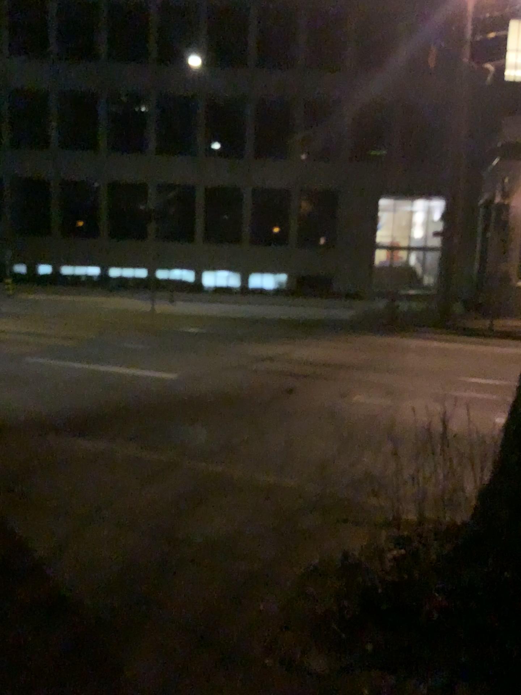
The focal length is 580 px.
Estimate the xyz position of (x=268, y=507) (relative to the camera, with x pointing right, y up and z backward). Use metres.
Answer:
(0.06, -1.06, -3.69)

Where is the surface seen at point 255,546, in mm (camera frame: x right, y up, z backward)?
(-23, -1076, -3059)

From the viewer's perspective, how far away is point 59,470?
4297 mm

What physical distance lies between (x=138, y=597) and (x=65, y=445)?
2.66 meters

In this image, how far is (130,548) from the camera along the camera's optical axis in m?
2.99

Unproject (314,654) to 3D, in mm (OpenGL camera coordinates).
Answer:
(204, -1156, -2152)

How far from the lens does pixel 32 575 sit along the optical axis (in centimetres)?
268

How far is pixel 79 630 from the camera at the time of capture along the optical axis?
2.33 m

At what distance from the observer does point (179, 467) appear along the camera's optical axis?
4508 mm

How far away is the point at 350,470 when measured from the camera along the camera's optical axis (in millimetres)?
4703

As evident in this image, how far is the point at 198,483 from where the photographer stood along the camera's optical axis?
4.13 m

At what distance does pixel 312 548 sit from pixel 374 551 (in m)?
0.36

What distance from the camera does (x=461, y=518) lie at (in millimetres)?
2816

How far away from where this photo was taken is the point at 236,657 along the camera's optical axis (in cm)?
217
